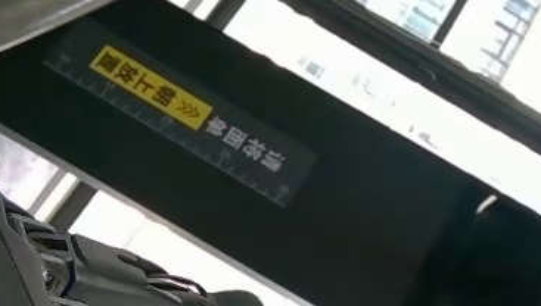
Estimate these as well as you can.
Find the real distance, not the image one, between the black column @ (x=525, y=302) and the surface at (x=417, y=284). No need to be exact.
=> ~76 mm
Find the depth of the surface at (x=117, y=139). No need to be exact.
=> ~454 mm
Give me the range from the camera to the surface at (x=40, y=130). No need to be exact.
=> ~456 mm
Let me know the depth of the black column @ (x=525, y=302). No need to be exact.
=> ~419 mm
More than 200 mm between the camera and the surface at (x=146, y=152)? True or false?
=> True
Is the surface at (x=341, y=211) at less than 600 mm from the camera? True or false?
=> True
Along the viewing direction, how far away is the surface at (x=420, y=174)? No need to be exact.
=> ~446 mm
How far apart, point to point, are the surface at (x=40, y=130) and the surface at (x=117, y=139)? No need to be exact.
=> ~53 mm
